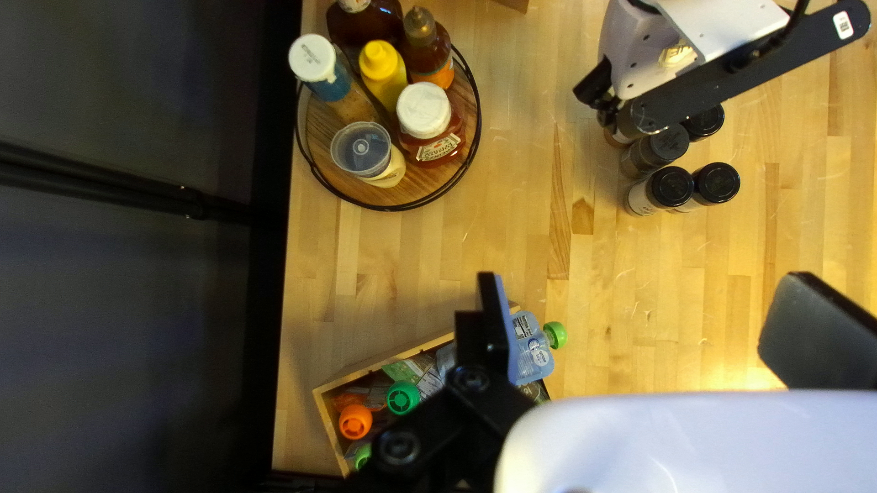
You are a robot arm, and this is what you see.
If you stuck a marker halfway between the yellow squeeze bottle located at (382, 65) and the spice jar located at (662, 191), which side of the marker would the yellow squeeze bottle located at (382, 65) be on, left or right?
Left.
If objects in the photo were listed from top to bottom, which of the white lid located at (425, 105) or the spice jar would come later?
The spice jar.
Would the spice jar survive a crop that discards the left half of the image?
Yes.
